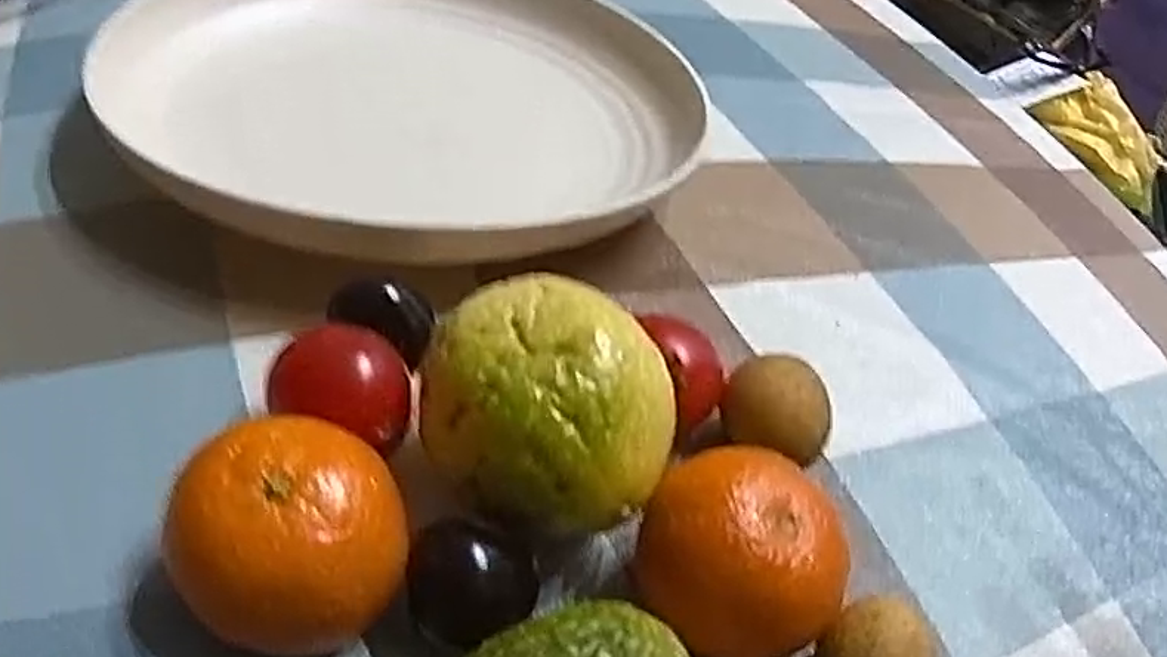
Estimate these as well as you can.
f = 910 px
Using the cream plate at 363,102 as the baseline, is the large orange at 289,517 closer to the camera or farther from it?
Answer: closer
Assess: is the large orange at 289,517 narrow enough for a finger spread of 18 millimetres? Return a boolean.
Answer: false
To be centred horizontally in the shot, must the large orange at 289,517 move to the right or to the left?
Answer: right
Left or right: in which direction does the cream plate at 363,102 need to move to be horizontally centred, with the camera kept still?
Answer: right
